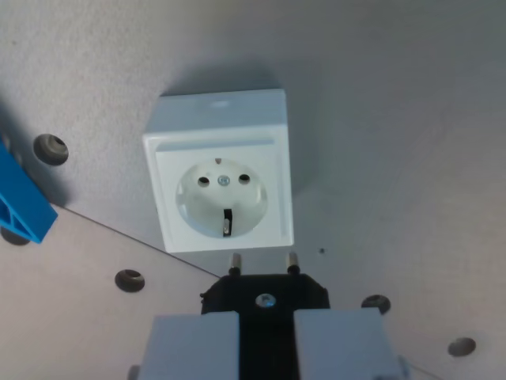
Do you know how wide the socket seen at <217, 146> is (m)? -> 0.059
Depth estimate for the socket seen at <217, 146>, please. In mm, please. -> 196
